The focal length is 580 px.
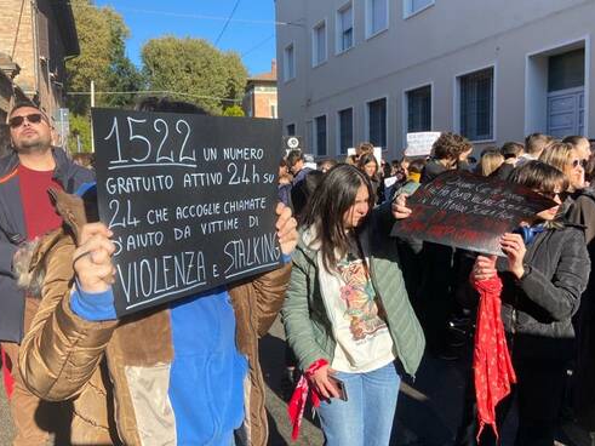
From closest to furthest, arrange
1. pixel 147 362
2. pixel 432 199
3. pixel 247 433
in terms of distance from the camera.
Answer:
pixel 147 362 < pixel 247 433 < pixel 432 199

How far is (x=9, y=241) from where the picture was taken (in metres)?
3.13

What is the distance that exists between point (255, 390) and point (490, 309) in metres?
1.14

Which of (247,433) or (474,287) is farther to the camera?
(474,287)

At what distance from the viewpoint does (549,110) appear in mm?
10939

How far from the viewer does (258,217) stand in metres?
2.07

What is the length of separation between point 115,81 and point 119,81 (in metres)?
0.46

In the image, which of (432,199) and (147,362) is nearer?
(147,362)

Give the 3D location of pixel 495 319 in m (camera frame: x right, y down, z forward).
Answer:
(0.88, 0.43, 2.60)

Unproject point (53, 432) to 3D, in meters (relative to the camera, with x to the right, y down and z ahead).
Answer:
(-1.63, 1.40, 3.82)

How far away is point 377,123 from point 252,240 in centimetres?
1672

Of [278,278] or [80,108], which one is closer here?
[278,278]

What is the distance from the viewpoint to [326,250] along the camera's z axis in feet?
8.63

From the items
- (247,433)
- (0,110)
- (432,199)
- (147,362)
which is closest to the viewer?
(147,362)

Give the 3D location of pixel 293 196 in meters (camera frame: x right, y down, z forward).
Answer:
(-0.04, -0.27, 5.88)

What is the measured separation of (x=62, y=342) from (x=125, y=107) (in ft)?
2.29

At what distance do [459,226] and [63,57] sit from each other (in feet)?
112

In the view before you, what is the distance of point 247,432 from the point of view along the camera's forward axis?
6.91 ft

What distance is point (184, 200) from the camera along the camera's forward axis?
68.7 inches

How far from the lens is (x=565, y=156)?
3.84 metres

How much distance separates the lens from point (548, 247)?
9.22 ft

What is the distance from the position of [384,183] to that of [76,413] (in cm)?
774

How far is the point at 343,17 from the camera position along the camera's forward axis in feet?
64.7
